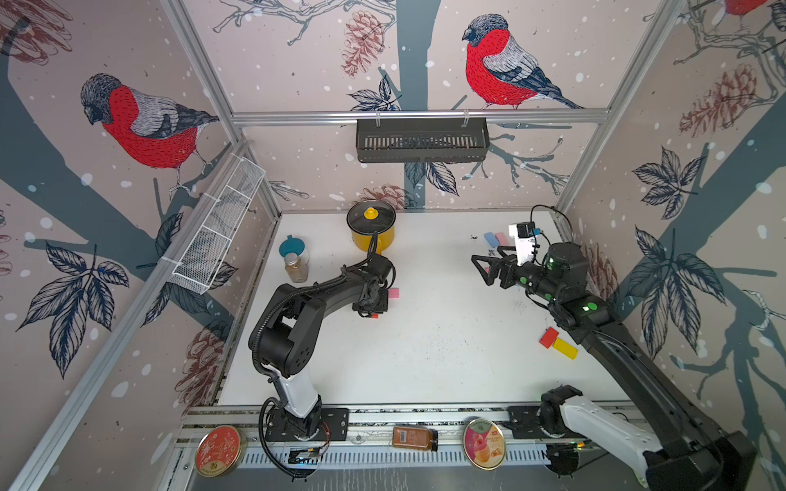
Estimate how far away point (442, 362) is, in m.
0.850
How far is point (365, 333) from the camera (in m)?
0.897
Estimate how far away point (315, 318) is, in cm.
48.6
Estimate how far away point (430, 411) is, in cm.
78.0
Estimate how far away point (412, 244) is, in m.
1.119
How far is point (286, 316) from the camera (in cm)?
53.7
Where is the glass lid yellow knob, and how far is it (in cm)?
(367, 217), 103.5 cm
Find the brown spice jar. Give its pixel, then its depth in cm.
(295, 266), 96.2 cm
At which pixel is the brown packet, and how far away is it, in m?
(409, 436), 0.693 m
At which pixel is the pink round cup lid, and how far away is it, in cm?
(484, 442), 69.0 cm
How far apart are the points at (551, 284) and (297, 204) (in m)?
1.017
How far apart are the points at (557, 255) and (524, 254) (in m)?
0.093
